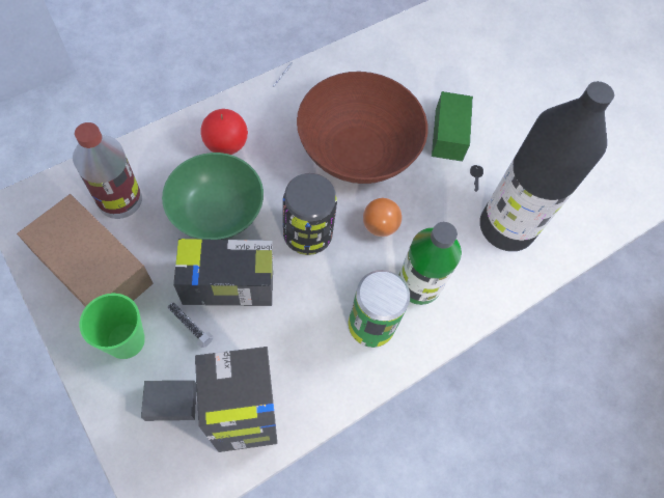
### What's the range from the camera to the bolt at (191, 326) (centimetres)? Tell me briefly.
Estimated at 83.7 cm.

### depth from camera for the bottle at (431, 263)
Measure in centimetres. Answer in a sentence.
Its depth is about 77.6 cm.

### Which is closer to where the photo was taken from, the box at (224, 272) or the bowl at (213, 196)? Tell me briefly.
Looks like the box.

### Is the distance from the camera to the surface at (384, 300) greater than the distance to the surface at (656, 97)?
No

### Distance between the bolt at (191, 326) and the box at (224, 272) please
Measure in centimetres. Answer in a sentence.
I'd say 9.4 cm.

### Work out how far the surface at (547, 135) is from the camera's viewpoint. Measure in centimetres. Tell me briefly.
About 72.1 cm from the camera.

### Give me the depth of the surface at (88, 165). Measure in centimetres. Tell me briefly.
79.8 cm.

